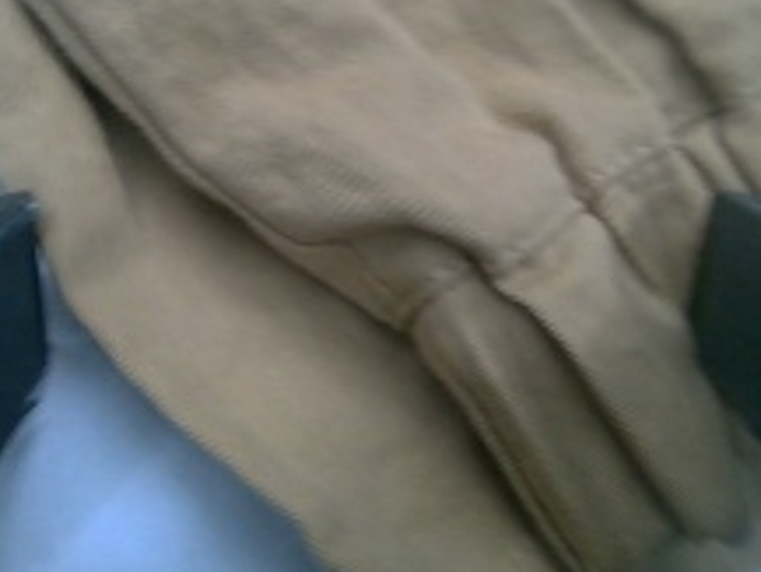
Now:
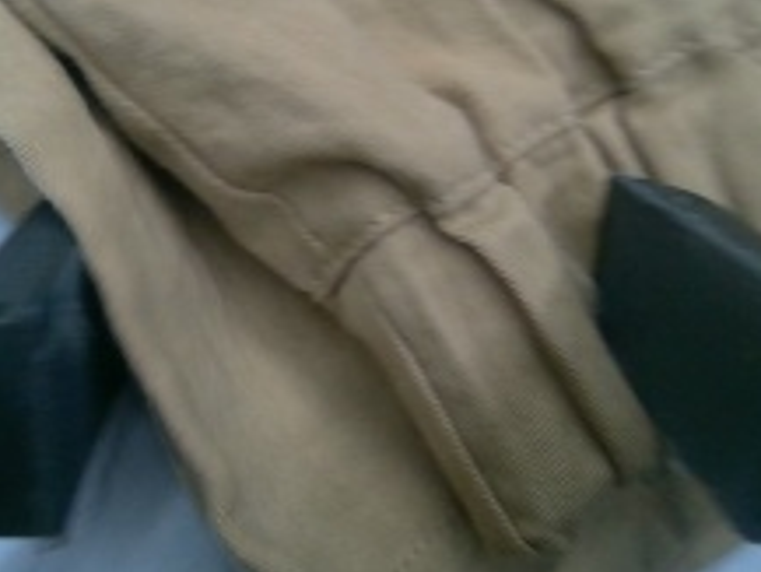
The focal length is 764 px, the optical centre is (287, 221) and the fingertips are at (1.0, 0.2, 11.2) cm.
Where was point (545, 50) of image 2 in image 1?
[638, 70]
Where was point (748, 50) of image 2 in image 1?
out of view
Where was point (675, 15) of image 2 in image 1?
out of view
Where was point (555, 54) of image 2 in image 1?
[649, 73]
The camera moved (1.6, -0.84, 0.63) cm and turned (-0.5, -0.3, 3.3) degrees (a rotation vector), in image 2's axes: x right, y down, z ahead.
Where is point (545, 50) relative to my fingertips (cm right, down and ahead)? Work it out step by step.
In image 1: (638, 70)
Lens distortion: small
Corrected for the turn = (638, 70) rotated by (0.5, 0.3, -3.3) degrees = (634, 43)
Shift in x = 634 − 545 = 89 px
Pixels from centre = 634 − 287 = 347 px
Depth = (focal length × move right − pixels from centre × move ahead) / shift = (764 × 1.6 − 347 × 0.63) / 89 = (1222.4 − 218.61) / 89 = 1003.79 / 89 = 11.3 cm
Right of the camera = (x − centre x) × depth / focal length = (545 − 287) × 11.3 / 764 = 3.8 cm
Down from the camera = (y − centre y) × depth / focal length = (50 − 221) × 11.3 / 764 = -2.5 cm
Offset = (right, down, depth) − fingertips = (3.8, -2.5, 11.3) − (1.0, 0.2, 11.2) = (2.8, -2.7, 0.1) cm
Between the fingers? no
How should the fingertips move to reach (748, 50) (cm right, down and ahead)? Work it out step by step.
In image 1: out of view, so can't triangulate
Depth ≈ 11.9 cm
Right of the camera = (x − centre x) × depth / focal length = (748 − 287) × 11.9 / 764 = 7.2 cm
Down from the camera = (y − centre y) × depth / focal length = (50 − 221) × 11.9 / 764 = -2.7 cm
Offset = (right, down, depth) − fingertips = (7.2, -2.7, 11.9) − (1.0, 0.2, 11.2) = (6.2, -2.9, 0.7) cm
Between the fingers? no
